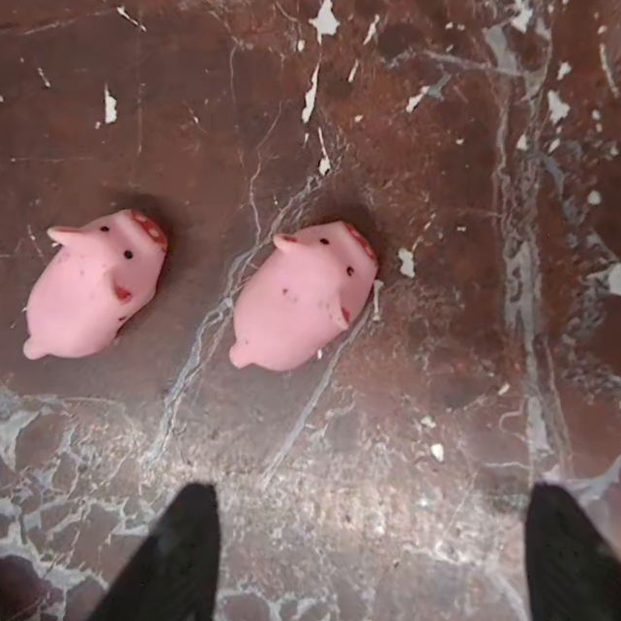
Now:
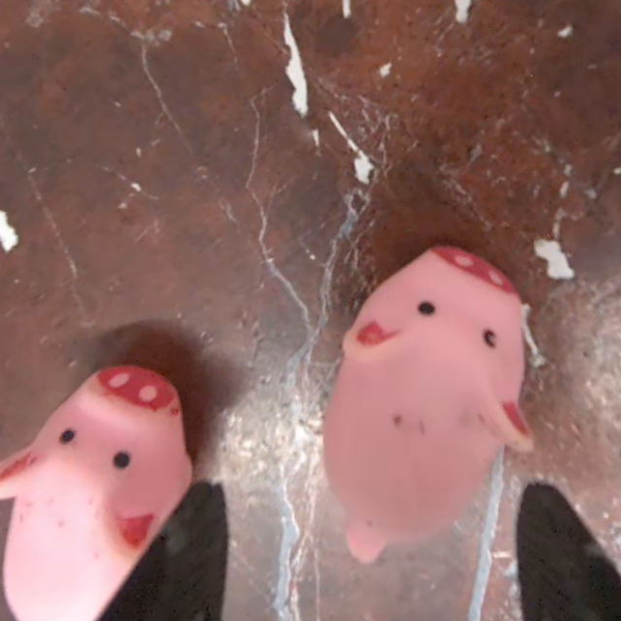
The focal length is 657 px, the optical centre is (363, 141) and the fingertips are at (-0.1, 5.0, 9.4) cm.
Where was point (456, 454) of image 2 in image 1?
[308, 320]
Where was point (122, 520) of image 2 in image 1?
[116, 286]
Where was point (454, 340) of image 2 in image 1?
[331, 263]
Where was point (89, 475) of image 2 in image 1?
[109, 252]
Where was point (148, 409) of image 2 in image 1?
[152, 240]
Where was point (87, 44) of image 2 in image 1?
[204, 32]
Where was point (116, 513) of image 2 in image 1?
[114, 280]
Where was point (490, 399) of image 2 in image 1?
[337, 301]
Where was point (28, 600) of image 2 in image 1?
[41, 312]
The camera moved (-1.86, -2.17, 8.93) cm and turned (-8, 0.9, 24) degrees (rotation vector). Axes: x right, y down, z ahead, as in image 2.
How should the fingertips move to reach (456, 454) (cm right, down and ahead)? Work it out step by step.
Match in image 1: (308, 320)
Lens distortion: small
Corrected for the turn = (308, 320) rotated by (8, -0.9, -24) degrees = (356, 236)
Shift in y = 236 - 454 = -218 px
Pixels from centre = 236 - 141 = 95 px
Depth = (focal length * move down - pixels from centre * move ahead) / shift = (657 * (-2.17) - 95 * 8.93) / (-218) = (-1425.69 - 848.35) / (-218) = -2274.04 / (-218) = 10.4 cm
Right of the camera: about 1.5 cm
Down from the camera: about 4.7 cm
Offset = (right, down, depth) - fingertips = (1.5, 4.7, 10.4) - (-0.1, 5.0, 9.4) = (1.6, -0.3, 1.0) cm
If I closed now, would that point be between the fingertips? maybe
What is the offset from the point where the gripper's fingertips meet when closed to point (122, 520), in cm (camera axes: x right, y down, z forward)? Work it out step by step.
Match in image 1: (116, 286)
Lens distortion: small
Corrected for the turn = (116, 286) rotated by (8, -0.9, -24) degrees = (172, 282)
Shift in y = 282 - 520 = -238 px
Pixels from centre = 282 - 141 = 141 px
Depth = (focal length * move down - pixels from centre * move ahead) / shift = (657 * (-2.17) - 141 * 8.93) / (-238) = (-1425.69 - 1259.13) / (-238) = -2684.82 / (-238) = 11.3 cm
Right of the camera: about -4.1 cm
Down from the camera: about 6.1 cm
Offset = (right, down, depth) - fingertips = (-4.1, 6.1, 11.3) - (-0.1, 5.0, 9.4) = (-4.0, 1.1, 1.9) cm
If I closed now, would that point be between the fingertips? no
